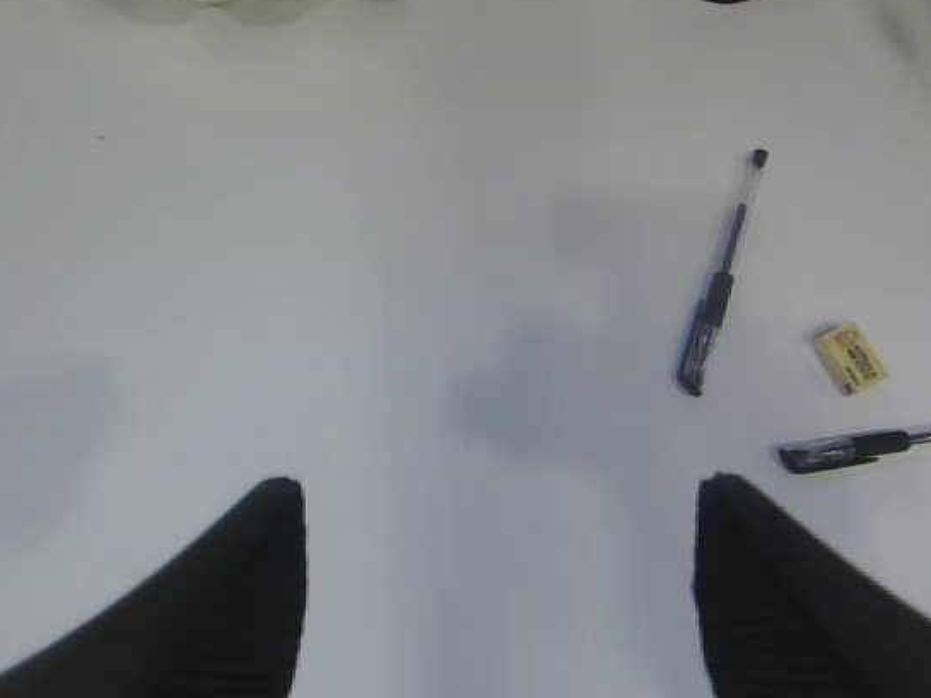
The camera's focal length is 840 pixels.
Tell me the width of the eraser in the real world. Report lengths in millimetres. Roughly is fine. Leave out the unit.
24
